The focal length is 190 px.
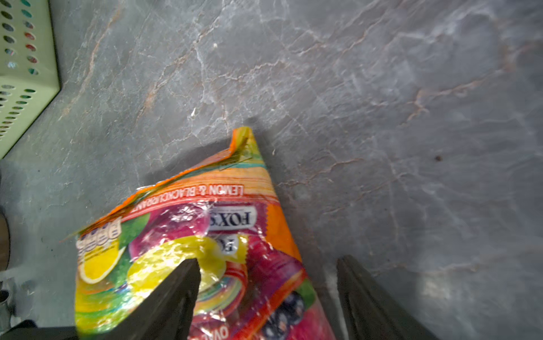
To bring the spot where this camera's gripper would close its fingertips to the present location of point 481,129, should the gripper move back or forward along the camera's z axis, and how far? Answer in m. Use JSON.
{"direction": "back", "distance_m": 0.017}

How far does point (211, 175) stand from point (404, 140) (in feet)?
0.32

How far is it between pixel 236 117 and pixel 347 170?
7.8 cm

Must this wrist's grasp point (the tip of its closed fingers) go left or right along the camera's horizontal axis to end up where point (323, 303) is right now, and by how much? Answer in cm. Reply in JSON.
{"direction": "right", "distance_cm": 3.1}

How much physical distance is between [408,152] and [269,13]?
11.0cm

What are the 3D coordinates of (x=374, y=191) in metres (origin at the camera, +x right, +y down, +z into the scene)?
(0.054, 0.013, 0.095)

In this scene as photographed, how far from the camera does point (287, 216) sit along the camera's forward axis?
0.375 ft

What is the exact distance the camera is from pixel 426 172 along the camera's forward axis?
86 mm

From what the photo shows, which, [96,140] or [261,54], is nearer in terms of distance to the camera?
[261,54]

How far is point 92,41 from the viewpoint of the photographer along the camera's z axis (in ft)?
0.70

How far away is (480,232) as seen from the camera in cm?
7.9

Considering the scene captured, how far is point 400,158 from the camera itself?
0.297ft

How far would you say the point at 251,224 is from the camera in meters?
0.10

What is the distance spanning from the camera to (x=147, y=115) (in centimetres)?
17.2

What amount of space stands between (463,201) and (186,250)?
0.13 meters

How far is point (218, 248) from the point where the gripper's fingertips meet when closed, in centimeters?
2.8

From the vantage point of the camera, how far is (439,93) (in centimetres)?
8.4

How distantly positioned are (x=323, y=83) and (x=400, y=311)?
3.86 inches

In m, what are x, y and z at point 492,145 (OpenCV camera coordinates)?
(0.092, -0.007, 0.077)

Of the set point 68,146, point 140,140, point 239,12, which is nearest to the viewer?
point 239,12

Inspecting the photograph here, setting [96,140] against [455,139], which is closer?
[455,139]

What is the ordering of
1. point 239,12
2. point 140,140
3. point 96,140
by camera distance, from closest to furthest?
point 239,12, point 140,140, point 96,140

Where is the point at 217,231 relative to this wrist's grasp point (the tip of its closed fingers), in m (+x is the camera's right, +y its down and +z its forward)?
(-0.026, -0.019, 0.002)

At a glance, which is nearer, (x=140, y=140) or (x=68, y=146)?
(x=140, y=140)

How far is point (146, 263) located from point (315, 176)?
0.10m

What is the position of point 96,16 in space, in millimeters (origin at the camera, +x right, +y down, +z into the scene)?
(-188, -152, 209)

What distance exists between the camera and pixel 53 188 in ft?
0.84
